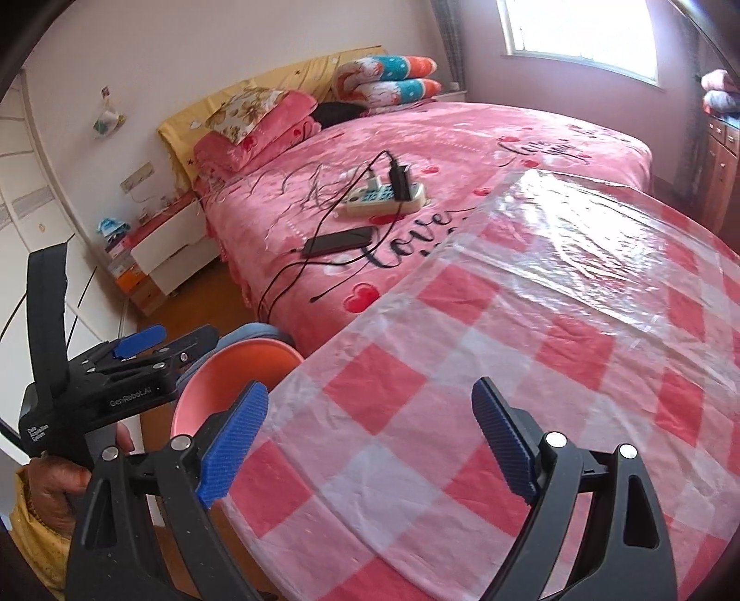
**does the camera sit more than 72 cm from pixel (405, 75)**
Yes.

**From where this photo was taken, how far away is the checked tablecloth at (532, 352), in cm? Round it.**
About 18 cm.

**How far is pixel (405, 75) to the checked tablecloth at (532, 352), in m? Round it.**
About 2.12 m.

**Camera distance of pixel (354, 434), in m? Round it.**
About 0.18 m.

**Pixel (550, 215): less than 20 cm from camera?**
No.

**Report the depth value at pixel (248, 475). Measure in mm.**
About 165 mm.

